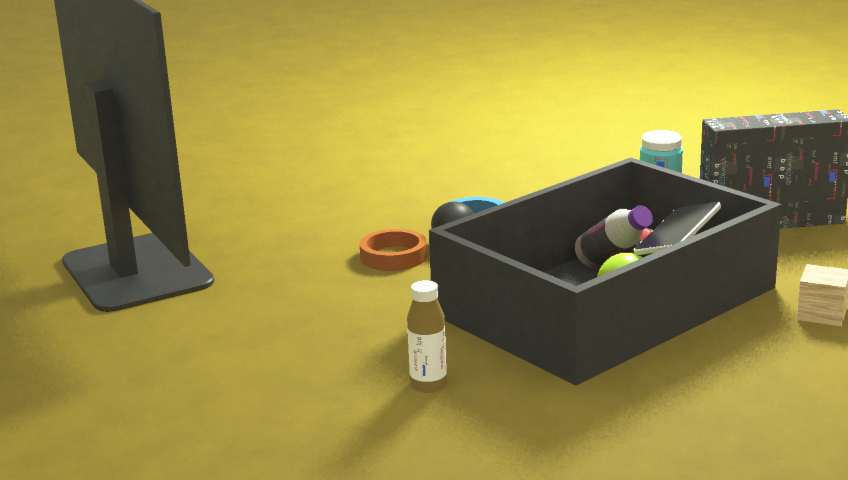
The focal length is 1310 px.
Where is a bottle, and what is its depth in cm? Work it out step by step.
Position in the image: (426, 339)
Edge pixels: (424, 281), (428, 392)
Size in the image = √((428 - 424)² + (392 - 281)²) = 111 px
True size ≈ 13.3 cm
Depth = focal length × true size / size in the image = 1310 × 13.3 / 111 = 157.0 cm
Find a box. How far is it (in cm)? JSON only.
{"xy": [783, 162], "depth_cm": 189.1}
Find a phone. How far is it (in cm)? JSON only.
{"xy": [677, 227], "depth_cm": 169.9}
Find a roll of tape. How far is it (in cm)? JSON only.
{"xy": [393, 258], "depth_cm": 184.1}
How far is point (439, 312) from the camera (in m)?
1.502
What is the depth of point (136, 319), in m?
1.738
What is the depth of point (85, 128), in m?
1.953
